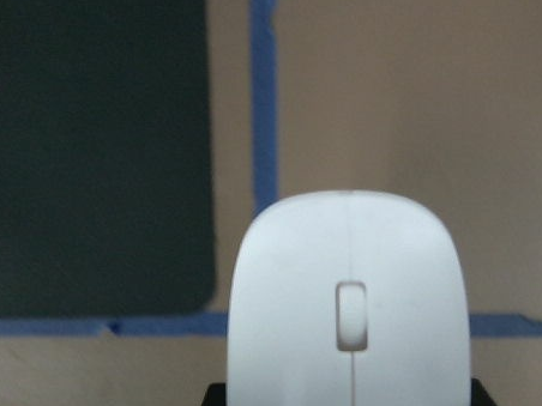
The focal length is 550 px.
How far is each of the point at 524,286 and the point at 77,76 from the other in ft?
0.621

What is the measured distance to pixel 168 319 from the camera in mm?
216

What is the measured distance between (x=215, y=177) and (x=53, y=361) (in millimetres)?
94

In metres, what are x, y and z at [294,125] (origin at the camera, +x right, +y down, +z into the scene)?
(0.009, -0.029, 0.209)

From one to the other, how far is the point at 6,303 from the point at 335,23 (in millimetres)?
163

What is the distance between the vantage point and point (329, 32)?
8.11 inches

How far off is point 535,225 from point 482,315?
4.1cm

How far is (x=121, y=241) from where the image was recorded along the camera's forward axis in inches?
8.39

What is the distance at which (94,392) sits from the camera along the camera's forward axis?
0.720 ft

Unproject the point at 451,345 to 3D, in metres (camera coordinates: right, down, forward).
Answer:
(0.043, 0.034, 0.129)

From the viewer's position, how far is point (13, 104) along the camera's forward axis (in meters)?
0.207

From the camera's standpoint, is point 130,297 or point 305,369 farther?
point 130,297

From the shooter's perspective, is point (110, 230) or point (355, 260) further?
point (110, 230)

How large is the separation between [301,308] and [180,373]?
4.23 inches

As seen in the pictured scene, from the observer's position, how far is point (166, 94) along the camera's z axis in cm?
20.7

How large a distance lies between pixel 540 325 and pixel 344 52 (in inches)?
5.27

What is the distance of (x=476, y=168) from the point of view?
8.31 inches

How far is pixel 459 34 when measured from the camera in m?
0.206

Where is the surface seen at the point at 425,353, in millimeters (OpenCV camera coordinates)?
(36, 36, 128)

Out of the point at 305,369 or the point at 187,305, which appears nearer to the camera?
the point at 305,369

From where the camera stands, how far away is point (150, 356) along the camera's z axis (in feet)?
0.715
